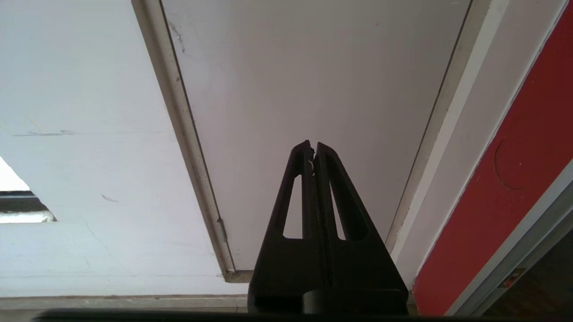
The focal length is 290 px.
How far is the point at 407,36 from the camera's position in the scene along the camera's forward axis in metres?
0.512

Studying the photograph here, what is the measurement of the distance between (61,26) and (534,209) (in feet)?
2.801

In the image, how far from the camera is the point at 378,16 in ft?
1.606

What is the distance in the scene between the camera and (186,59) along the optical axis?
0.531 m

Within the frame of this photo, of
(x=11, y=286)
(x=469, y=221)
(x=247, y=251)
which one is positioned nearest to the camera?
(x=469, y=221)

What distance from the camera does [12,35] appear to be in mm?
475

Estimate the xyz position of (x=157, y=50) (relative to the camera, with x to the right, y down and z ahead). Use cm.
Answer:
(-23.2, -20.1, 51.5)

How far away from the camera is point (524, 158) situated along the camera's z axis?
52.3 centimetres

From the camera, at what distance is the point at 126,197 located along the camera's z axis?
0.732 m

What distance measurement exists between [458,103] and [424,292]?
645 millimetres

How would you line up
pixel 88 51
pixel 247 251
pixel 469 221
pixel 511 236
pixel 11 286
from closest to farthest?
pixel 88 51 → pixel 511 236 → pixel 469 221 → pixel 247 251 → pixel 11 286

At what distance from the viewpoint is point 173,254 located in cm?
90.7

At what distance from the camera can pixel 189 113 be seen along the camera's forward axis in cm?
60.5

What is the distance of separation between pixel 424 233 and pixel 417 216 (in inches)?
3.32

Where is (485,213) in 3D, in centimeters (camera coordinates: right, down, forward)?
(43.3, 11.2, 62.9)

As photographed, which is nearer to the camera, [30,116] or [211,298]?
[30,116]

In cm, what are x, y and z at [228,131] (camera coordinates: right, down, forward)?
(-12.8, -6.9, 63.6)

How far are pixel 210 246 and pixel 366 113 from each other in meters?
0.600

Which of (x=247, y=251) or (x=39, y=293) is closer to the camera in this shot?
(x=247, y=251)

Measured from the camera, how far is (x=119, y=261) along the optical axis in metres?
0.933

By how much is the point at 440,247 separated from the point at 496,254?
230 millimetres

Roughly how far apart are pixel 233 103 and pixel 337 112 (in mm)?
214

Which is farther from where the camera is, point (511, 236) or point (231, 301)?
point (231, 301)
